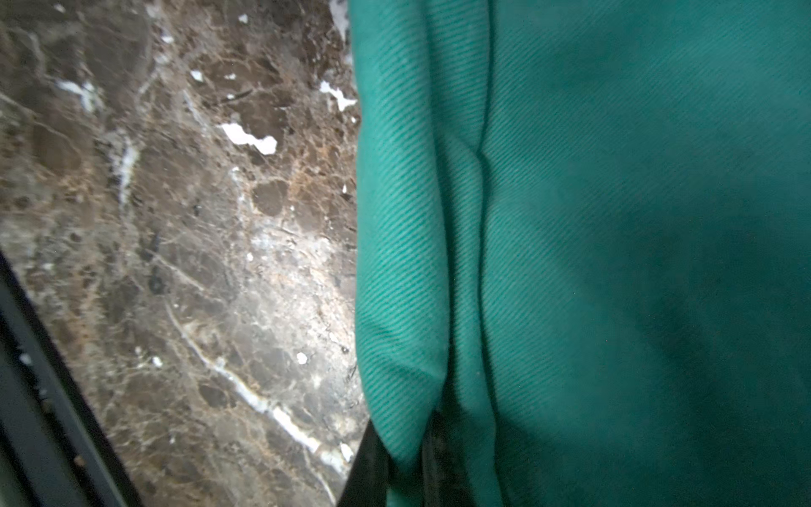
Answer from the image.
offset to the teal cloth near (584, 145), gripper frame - Right 2.3 in, then up 3.0 in, then forward 1.3 in
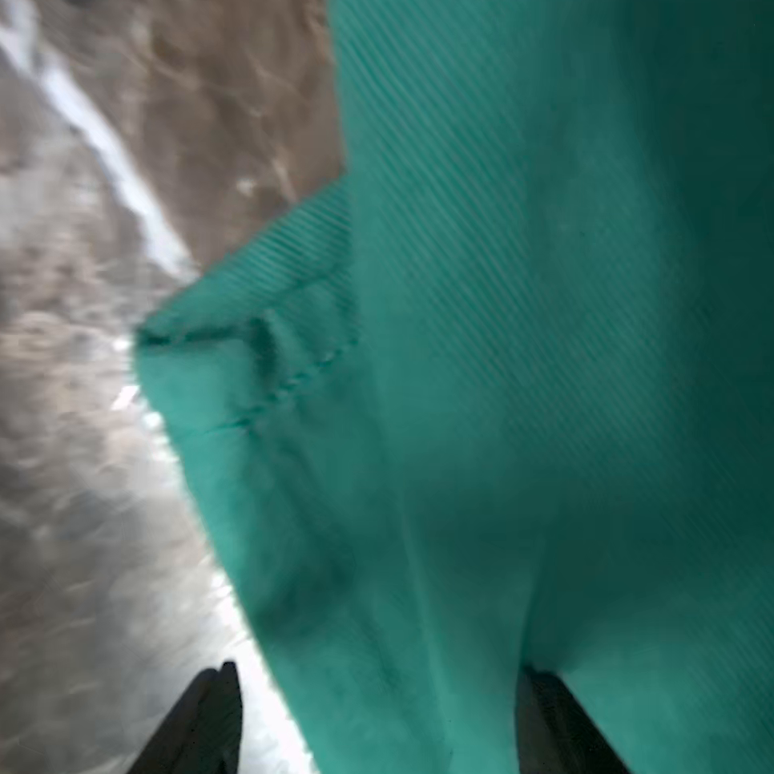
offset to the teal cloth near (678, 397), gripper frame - Right 1.9 in, then up 1.9 in, then forward 0.7 in
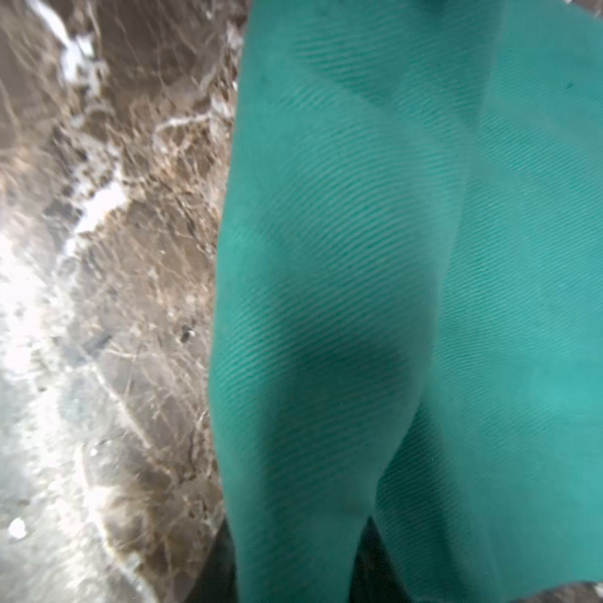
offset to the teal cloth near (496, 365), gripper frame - Right 2.9 in, then up 0.6 in, then forward 1.6 in
